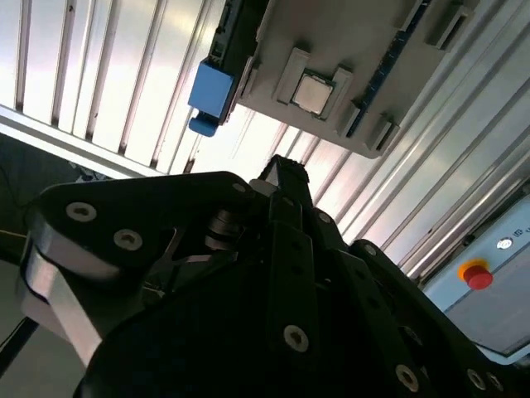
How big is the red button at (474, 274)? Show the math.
Actual span ≈ 3.2 cm
Opposite edges: (468, 268), (487, 287)
Apparent span = √((487 - 468)² + (287 - 268)²) = 27 px
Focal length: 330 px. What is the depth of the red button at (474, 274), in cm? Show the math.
Distance = focal length × actual span / apparent span = 330 × 3.2 / 27 = 39.1 cm
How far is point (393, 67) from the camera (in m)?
0.320
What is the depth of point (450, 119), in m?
0.353
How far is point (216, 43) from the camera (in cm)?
18.5
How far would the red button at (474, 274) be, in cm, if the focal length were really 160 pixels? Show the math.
Distance = focal length × actual span / apparent span = 160 × 3.2 / 27 = 19.0 cm
